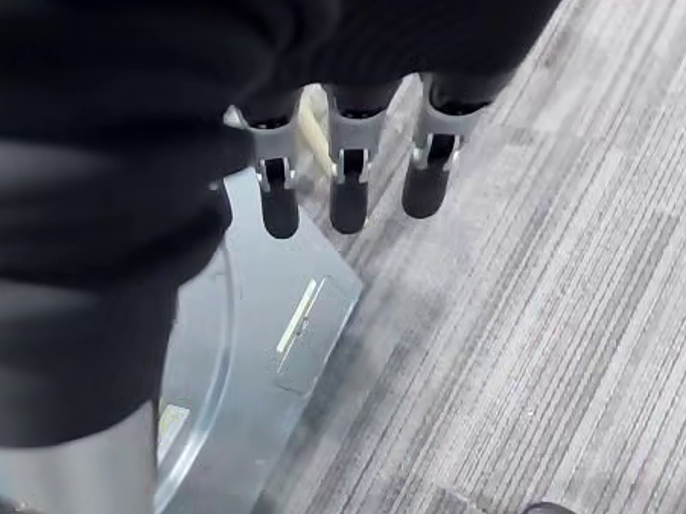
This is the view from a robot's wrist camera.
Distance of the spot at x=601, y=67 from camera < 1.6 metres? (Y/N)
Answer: Y
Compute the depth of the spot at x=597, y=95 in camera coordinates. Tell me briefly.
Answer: Relative to the camera, the spot at x=597, y=95 sits at a depth of 0.728 metres.
